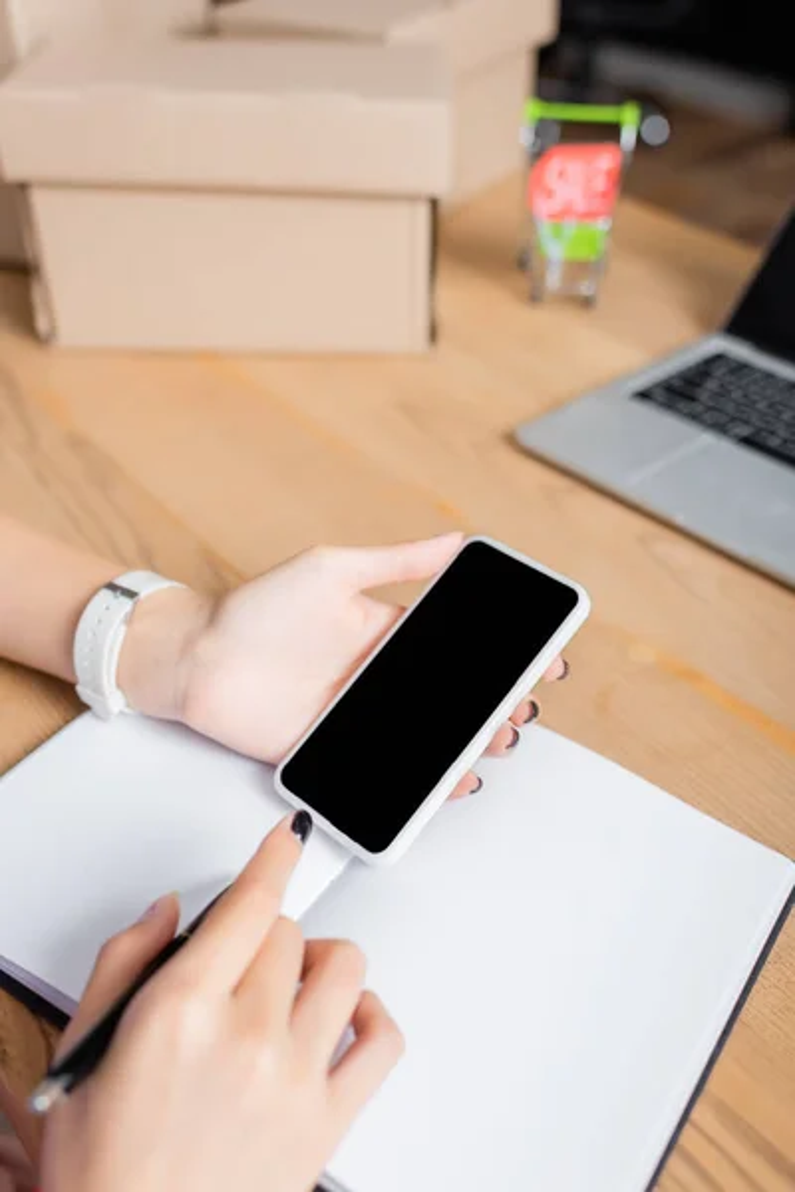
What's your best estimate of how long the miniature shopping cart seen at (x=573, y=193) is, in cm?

11.0

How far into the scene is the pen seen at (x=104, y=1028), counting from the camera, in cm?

53.5

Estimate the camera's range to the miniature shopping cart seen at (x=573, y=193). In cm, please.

95.6

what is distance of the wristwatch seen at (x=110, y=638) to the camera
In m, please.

0.688

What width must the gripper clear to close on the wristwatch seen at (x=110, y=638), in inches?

0.8

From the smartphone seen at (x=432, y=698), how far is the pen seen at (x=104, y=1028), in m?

0.185

